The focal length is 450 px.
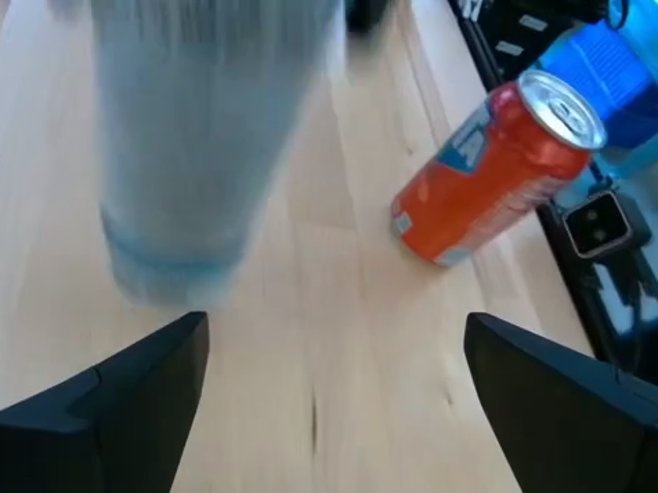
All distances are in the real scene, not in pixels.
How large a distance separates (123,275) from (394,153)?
0.234 metres

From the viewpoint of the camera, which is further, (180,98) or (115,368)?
(180,98)

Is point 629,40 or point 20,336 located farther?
point 629,40

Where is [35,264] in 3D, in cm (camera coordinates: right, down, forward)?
(-14.5, 0.9, 20.9)

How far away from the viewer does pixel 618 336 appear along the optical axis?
35.4cm

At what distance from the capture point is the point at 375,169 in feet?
1.138

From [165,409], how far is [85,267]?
172 millimetres

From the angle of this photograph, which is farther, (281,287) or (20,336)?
(281,287)

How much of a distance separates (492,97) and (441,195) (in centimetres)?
6.1

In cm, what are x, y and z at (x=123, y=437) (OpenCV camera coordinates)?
(-3.0, 2.8, 6.2)

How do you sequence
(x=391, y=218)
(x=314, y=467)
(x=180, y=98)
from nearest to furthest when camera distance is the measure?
(x=180, y=98) → (x=314, y=467) → (x=391, y=218)

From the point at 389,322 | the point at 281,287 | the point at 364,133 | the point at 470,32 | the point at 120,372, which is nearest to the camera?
the point at 120,372

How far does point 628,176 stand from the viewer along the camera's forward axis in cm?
222.8

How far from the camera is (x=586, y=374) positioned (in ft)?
0.245

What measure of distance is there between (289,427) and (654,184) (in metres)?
2.794

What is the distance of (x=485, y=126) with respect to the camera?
0.244 m

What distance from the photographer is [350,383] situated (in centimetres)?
25.0

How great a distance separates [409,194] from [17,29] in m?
0.277

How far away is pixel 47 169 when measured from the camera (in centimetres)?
23.5

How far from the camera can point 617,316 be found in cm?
36.0

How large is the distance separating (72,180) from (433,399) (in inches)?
9.55

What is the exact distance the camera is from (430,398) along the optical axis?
268mm

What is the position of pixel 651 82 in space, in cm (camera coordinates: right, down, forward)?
(143.6, -73.6, 210.6)
